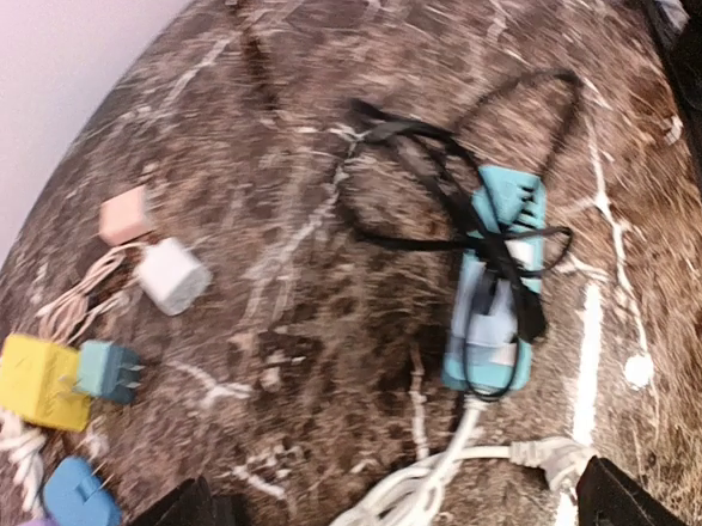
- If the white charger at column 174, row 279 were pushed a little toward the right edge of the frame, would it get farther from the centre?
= no
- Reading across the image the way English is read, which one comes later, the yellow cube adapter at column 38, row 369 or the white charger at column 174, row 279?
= the white charger
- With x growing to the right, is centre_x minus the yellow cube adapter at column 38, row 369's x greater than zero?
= yes
